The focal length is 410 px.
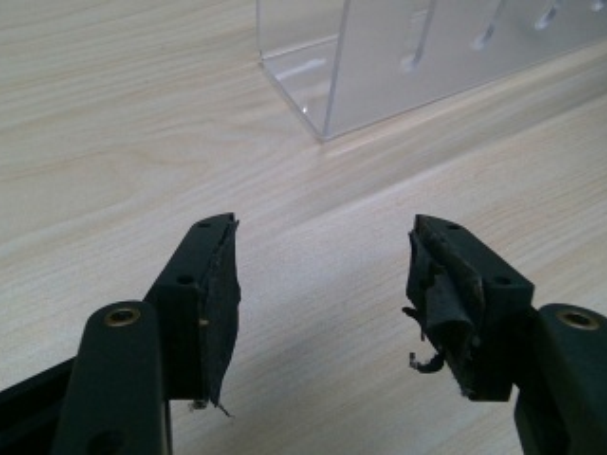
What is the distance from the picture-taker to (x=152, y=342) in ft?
0.202

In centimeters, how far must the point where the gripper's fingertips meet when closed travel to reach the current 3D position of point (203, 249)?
3.9

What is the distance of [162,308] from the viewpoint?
72 mm

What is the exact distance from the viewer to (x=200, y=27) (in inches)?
9.03

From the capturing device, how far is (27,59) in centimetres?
20.6

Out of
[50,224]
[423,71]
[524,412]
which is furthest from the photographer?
[423,71]

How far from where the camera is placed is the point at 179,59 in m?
0.214

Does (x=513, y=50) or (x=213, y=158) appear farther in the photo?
(x=513, y=50)

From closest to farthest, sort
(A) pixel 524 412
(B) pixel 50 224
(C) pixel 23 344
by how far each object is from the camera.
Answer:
(A) pixel 524 412 < (C) pixel 23 344 < (B) pixel 50 224

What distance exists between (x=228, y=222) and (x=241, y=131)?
102 millimetres

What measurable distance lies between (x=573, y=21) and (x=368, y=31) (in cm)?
13.8

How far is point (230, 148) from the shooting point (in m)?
0.183

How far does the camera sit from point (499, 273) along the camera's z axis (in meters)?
0.075

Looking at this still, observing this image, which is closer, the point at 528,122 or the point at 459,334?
the point at 459,334

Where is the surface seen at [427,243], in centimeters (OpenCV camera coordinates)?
(2.9, 0.4, 9.6)

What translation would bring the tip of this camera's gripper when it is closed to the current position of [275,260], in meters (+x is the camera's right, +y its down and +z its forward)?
(-0.016, 0.005, 0.042)

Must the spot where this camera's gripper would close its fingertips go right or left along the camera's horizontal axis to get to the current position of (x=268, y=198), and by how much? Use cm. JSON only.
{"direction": "left", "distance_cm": 2.1}

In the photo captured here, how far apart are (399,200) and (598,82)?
0.482 ft

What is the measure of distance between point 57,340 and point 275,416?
76mm

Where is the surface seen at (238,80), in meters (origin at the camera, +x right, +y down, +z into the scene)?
(-0.033, -0.075, 0.208)

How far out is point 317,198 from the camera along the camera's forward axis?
17.2cm

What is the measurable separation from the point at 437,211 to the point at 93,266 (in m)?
0.137

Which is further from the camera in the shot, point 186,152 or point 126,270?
point 186,152

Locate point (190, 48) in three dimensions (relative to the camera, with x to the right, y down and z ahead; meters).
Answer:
(-0.061, -0.097, 0.219)

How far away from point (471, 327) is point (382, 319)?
7.2 centimetres

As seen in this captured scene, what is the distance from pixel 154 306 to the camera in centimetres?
7.2

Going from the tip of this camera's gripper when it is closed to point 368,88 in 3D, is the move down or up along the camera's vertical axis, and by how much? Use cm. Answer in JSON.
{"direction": "up", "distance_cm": 6.5}
